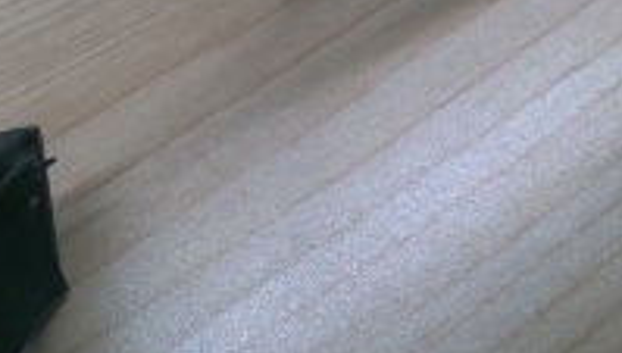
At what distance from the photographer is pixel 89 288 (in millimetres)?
97

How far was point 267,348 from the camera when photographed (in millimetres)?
94

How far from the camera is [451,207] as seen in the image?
0.10m

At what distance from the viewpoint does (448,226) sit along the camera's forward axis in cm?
10.0

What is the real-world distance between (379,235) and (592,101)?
0.135 ft

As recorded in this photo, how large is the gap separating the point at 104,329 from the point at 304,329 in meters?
0.03

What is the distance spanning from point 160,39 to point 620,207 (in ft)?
0.25

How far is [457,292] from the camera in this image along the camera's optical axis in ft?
0.32

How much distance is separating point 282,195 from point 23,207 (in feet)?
0.12

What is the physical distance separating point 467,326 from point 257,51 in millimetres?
54

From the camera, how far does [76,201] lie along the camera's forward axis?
0.334ft

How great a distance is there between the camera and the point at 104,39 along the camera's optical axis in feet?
0.37

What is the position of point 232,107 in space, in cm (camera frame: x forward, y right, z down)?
(10.8, -1.2, -1.1)

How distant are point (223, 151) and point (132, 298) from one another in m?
0.03

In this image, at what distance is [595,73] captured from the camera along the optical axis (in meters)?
0.11

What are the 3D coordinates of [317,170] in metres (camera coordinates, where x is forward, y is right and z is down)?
(0.104, 0.001, -0.001)

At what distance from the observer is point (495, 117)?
0.11 m

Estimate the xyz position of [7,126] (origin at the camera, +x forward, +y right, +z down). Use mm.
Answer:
(107, -48, -8)
